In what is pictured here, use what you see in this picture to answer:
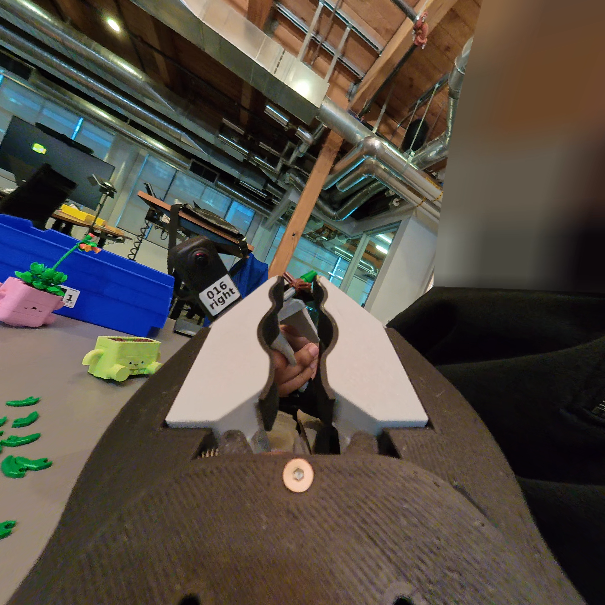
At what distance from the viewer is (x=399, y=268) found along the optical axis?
3.269m

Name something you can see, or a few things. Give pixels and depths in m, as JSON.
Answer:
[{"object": "lime green pot", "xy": [124, 356], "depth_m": 0.290}, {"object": "green plant", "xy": [42, 277], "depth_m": 0.315}, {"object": "grey table", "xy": [65, 386], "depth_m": 0.248}, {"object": "blue bin", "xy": [108, 288], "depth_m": 0.408}]

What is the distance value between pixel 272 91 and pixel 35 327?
296.1 centimetres

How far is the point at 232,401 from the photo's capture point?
6.8cm

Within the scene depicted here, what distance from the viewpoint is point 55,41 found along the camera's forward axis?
3.559 m

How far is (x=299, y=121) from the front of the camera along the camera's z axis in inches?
119.82

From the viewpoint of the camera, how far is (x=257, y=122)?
13.088 feet

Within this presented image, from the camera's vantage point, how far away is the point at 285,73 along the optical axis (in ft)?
7.507

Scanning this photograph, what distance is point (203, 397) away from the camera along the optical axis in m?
0.069

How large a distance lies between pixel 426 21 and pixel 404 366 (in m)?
2.813

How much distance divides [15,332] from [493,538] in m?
0.449

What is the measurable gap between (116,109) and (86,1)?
1.738 metres

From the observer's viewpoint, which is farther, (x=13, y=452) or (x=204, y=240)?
(x=204, y=240)

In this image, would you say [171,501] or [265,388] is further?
[265,388]

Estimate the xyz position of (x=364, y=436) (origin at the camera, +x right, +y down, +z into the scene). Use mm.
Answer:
(15, 32, 60)

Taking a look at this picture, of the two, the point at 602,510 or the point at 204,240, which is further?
the point at 204,240

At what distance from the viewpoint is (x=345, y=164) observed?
279.5 cm

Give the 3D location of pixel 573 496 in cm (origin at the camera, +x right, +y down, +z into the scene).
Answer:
(15.1, 10.8, 14.1)
